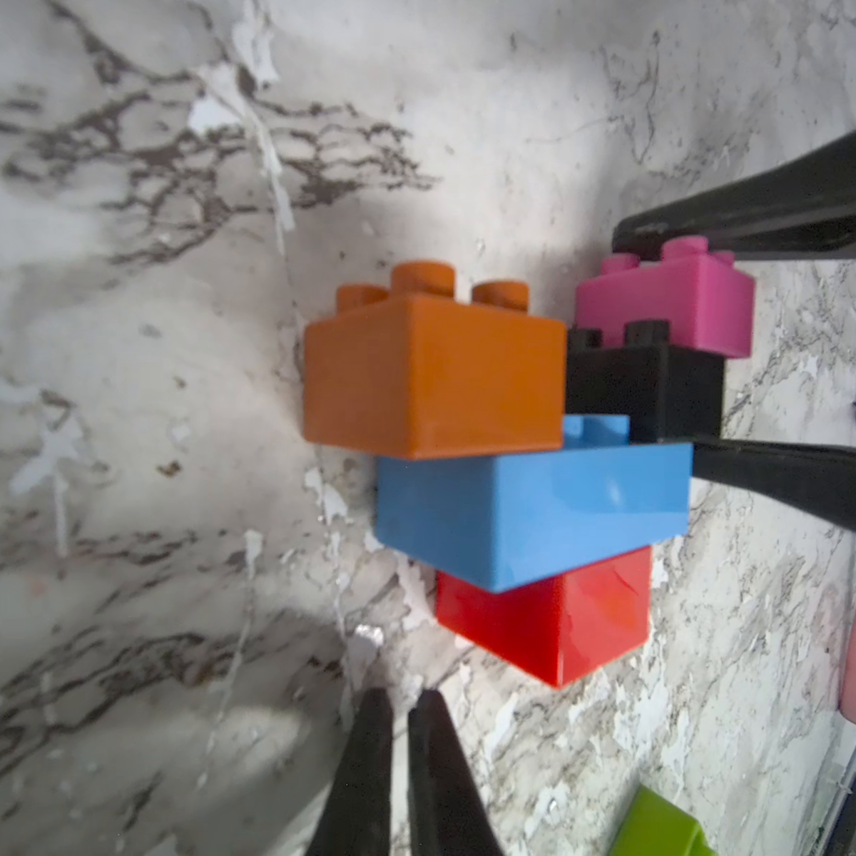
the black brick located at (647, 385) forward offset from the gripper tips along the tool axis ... 25 mm
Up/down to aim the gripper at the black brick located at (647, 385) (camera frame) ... Up
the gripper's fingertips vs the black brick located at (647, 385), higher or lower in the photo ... Lower
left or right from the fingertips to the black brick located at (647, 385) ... Right
